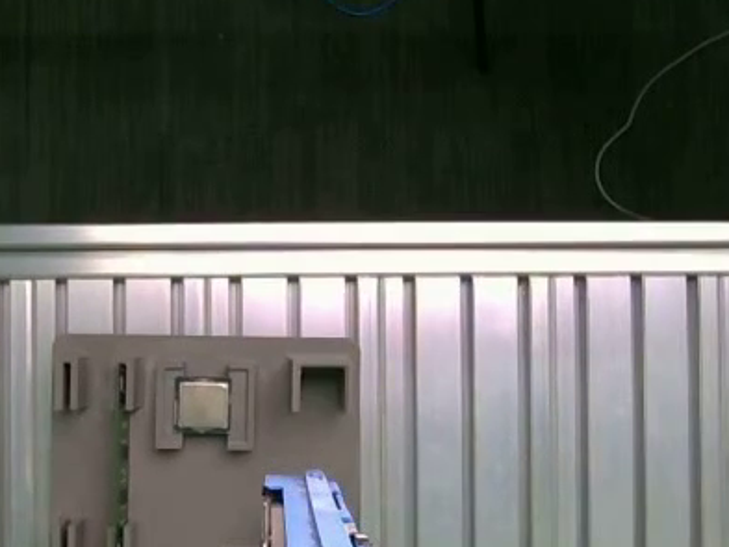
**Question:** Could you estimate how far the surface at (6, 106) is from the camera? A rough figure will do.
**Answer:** 128 centimetres.

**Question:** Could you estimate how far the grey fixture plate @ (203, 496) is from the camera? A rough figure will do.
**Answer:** 47 centimetres.

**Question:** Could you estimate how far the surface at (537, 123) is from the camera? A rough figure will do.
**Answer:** 141 centimetres.

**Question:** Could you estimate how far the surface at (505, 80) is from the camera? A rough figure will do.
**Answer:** 141 centimetres.

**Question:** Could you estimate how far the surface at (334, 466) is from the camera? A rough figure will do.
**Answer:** 49 centimetres.

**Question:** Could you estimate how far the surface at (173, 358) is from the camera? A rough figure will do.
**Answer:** 47 centimetres.

